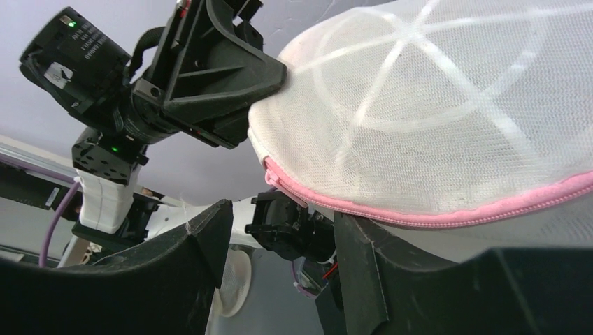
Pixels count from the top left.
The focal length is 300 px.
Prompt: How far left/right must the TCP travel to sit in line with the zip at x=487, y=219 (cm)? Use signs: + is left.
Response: -6.2

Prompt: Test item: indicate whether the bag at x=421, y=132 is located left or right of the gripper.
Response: right

